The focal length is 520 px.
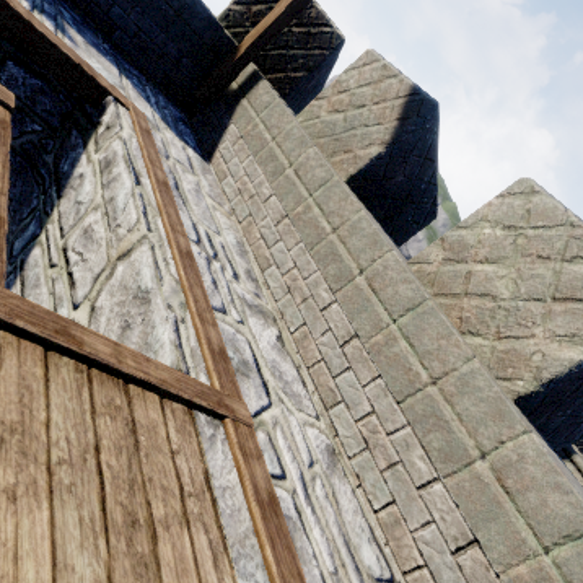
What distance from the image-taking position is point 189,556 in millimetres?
1668

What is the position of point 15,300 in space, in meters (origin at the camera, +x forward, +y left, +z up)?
(1.68, 0.95, -0.03)

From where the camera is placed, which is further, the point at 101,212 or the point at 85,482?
the point at 101,212

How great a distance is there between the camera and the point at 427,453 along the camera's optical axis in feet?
10.4

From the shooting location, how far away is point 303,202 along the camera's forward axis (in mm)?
4746

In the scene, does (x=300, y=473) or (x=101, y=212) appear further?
(x=101, y=212)

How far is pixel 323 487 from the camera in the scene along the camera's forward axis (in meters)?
2.88

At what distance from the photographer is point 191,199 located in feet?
14.6

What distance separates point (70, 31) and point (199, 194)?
1.97 m

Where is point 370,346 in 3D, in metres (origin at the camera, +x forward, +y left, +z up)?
(3.70, -0.52, -0.39)

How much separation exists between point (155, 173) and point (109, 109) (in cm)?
93

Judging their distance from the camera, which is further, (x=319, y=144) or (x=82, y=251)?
(x=319, y=144)

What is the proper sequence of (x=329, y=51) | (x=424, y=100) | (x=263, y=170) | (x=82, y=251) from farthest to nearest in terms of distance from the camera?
(x=329, y=51) > (x=263, y=170) > (x=424, y=100) > (x=82, y=251)

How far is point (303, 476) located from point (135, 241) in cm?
173

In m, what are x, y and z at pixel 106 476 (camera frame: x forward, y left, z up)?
(1.59, 0.60, -0.60)

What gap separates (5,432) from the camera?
1.37m

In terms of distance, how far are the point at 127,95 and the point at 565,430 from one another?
15.3ft

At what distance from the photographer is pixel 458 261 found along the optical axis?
3964 millimetres

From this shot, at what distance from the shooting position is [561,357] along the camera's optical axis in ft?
10.8

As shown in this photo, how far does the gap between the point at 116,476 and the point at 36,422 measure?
323 millimetres

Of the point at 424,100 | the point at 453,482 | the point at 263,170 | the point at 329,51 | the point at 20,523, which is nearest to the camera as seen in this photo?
the point at 20,523

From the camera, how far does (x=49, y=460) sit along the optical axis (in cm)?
145

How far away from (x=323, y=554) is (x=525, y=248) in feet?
7.97
